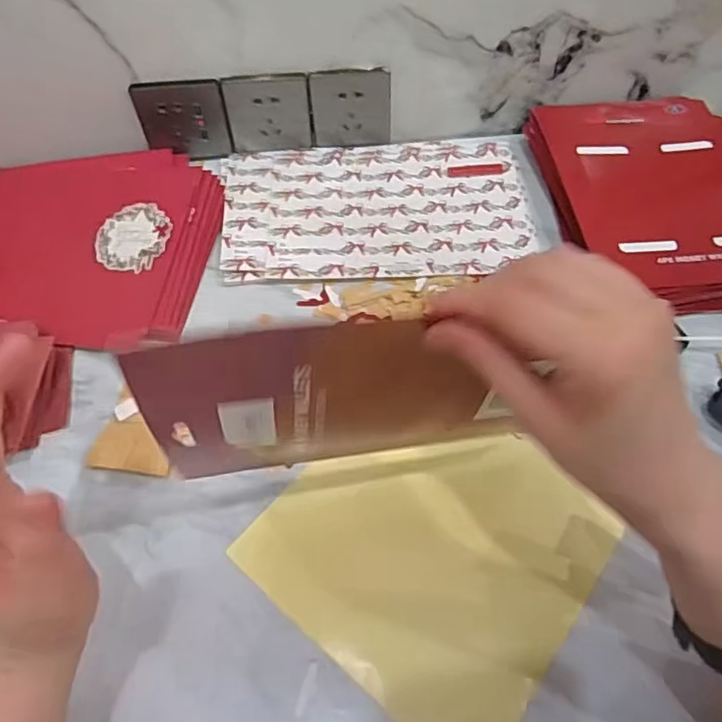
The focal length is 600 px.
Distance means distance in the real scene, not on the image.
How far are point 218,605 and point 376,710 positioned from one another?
12.0 cm

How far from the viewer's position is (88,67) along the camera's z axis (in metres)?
0.557

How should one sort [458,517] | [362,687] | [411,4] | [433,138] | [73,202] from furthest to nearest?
[433,138]
[73,202]
[411,4]
[458,517]
[362,687]

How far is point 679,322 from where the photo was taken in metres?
0.523

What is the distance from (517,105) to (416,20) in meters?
0.163

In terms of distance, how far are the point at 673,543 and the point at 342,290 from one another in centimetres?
37.0

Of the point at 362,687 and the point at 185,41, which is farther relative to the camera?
the point at 185,41

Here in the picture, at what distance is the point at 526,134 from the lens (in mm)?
634

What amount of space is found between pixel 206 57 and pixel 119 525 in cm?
41.7

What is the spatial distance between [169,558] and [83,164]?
41.3cm

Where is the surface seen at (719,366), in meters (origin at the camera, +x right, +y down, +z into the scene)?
(0.318, 0.004, 0.506)

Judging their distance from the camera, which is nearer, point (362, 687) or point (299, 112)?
point (362, 687)

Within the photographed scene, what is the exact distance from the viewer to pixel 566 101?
64.4 cm

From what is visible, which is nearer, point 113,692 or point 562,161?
point 113,692

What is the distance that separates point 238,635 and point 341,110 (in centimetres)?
48.6

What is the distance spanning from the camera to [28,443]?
48.4 cm

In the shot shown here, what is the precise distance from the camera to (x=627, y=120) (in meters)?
0.620

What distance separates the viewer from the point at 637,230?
1.791 feet

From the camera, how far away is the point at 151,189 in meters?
0.595

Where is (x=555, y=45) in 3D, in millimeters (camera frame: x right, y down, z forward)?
(207, -334, 586)

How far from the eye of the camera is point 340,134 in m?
0.641

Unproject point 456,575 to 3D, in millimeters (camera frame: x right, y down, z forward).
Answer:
(69, 146, 431)

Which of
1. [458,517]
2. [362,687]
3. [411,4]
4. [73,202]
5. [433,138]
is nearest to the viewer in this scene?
[362,687]
